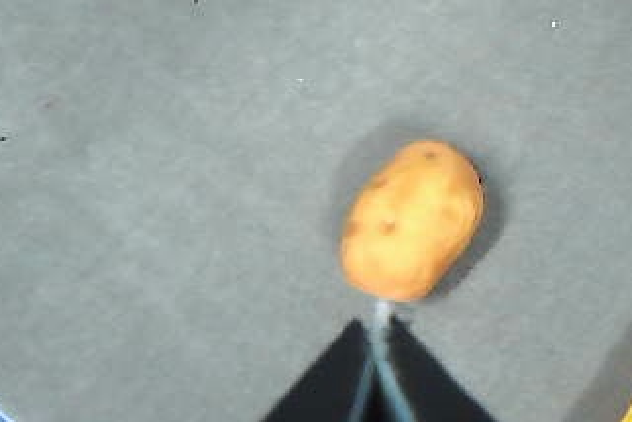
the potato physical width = 0.059 metres
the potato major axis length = 0.088 metres
